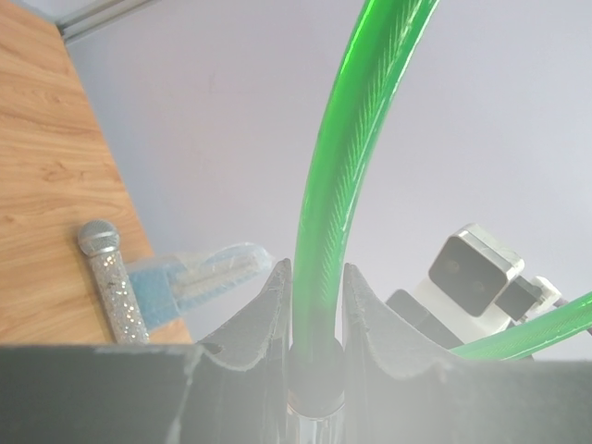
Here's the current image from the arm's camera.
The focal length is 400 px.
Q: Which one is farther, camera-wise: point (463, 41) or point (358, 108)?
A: point (463, 41)
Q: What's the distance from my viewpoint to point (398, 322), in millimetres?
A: 91 mm
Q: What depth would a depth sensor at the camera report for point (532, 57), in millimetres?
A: 678 mm
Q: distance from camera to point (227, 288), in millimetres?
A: 607 mm
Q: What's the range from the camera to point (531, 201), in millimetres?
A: 699 mm
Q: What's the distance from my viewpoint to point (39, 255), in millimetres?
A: 490 mm
